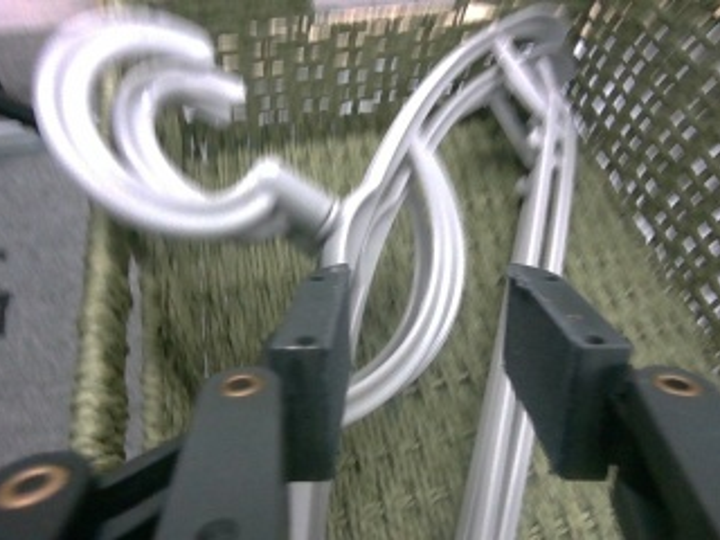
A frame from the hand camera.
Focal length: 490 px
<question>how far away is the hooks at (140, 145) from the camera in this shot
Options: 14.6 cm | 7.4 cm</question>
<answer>14.6 cm</answer>
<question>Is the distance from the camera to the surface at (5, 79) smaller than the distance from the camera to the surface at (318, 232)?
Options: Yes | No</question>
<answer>No</answer>
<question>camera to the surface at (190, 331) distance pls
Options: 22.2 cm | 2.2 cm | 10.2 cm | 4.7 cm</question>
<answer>22.2 cm</answer>
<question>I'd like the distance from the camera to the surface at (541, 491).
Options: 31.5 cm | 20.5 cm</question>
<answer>20.5 cm</answer>
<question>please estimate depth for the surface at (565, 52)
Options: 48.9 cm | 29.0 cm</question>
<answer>29.0 cm</answer>
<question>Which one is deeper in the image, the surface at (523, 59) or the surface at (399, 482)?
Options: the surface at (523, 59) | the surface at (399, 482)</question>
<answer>the surface at (523, 59)</answer>
